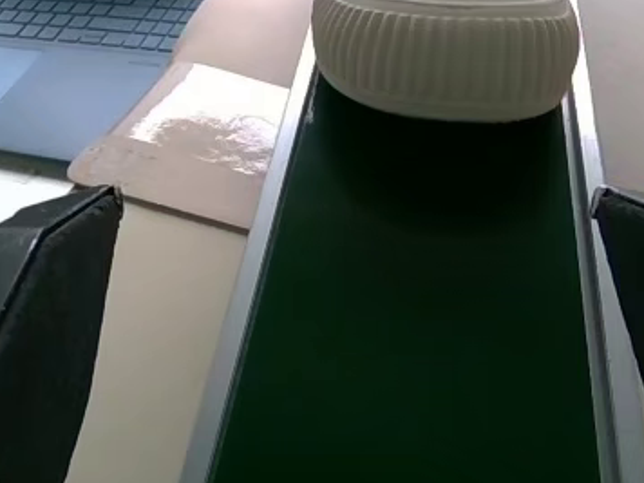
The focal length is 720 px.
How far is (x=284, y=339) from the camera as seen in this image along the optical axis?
177mm

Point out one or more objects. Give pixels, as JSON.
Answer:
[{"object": "green belt", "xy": [420, 355]}]

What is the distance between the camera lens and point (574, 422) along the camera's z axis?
15.4 cm

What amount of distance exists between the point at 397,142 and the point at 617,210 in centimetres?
13.0

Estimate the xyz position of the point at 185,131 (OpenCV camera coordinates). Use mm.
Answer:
(-60, -49, 311)

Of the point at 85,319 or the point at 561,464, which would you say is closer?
the point at 85,319

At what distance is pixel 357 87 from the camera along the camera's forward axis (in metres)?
0.222

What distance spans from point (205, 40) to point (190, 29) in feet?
0.068

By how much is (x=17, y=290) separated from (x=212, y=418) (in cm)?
10.6

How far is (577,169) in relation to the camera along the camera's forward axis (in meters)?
0.208

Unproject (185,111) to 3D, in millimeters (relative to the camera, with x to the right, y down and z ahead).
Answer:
(-62, -60, 321)

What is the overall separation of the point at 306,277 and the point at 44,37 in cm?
41.0

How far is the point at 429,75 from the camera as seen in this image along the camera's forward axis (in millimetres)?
210

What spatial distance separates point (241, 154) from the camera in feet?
0.989

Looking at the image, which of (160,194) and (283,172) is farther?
(160,194)

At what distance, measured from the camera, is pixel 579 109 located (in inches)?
8.86

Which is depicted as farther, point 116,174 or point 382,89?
point 116,174

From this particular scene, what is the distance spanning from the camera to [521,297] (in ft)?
0.581
